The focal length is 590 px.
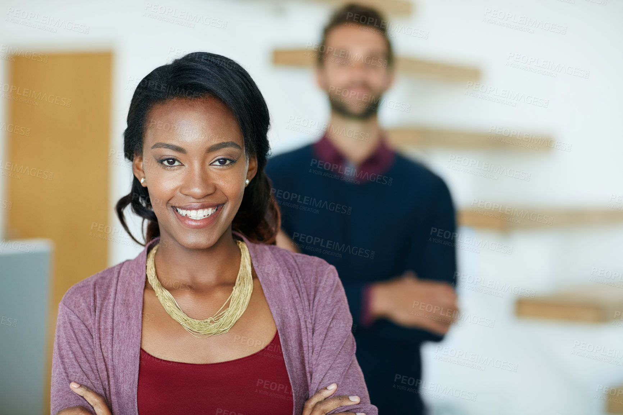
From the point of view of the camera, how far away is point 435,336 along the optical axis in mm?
2426

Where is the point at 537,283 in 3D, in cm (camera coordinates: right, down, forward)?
(105, 35, 272)

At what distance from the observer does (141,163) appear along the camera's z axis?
4.56 ft

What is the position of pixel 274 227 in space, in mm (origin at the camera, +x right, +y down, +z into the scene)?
(-104, 58, 1679)

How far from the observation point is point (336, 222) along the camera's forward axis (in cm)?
237

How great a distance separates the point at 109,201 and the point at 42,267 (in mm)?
1345

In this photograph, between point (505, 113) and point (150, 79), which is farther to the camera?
point (505, 113)

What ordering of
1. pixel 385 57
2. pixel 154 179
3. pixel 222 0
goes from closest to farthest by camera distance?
pixel 154 179, pixel 385 57, pixel 222 0

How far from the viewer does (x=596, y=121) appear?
266cm

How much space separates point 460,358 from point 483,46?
1.47 meters

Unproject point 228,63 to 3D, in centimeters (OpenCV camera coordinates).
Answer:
(-19, -32, 133)

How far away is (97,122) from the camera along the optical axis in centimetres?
378

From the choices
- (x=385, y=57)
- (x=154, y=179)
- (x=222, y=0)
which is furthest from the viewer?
(x=222, y=0)

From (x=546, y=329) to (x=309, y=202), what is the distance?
1270mm

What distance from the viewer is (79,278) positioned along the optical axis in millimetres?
3910

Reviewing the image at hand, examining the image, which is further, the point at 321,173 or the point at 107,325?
the point at 321,173

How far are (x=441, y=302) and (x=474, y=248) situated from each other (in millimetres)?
363

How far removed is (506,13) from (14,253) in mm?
2411

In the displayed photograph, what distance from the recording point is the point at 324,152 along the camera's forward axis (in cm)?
241

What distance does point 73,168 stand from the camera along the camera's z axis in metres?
3.89

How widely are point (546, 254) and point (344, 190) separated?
1.05 meters

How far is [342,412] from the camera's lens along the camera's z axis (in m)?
1.30

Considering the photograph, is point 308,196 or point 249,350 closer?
point 249,350
